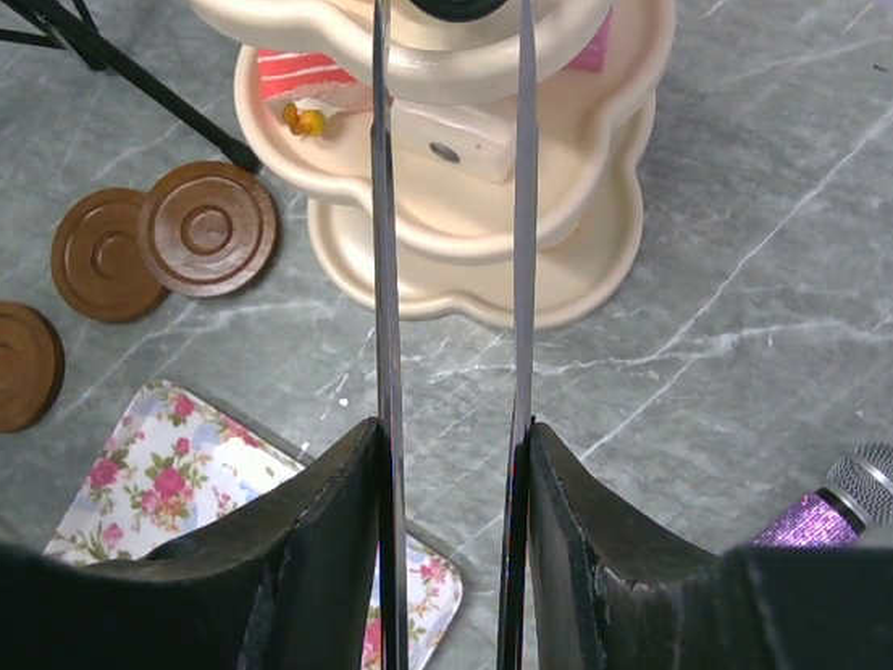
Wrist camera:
Prompt: Does the brown saucer at 209,218 have a width smaller than 0.058 m? Return a boolean.
Response: false

Prompt: left or right: which way should the floral tray at 176,465 move to be centred horizontally in the shot?
Response: right

Prompt: The brown saucer at 209,218 stays put; if you carried the purple glittery microphone there, would you move it right or left across the image?
Response: left

Prompt: Direction in the image for moving the floral tray at 176,465 to the brown saucer at 209,218? Answer up or down.
Response: up

Prompt: For moving the purple glittery microphone to the brown saucer at 209,218, state the direction in the image: up or down.
Response: up

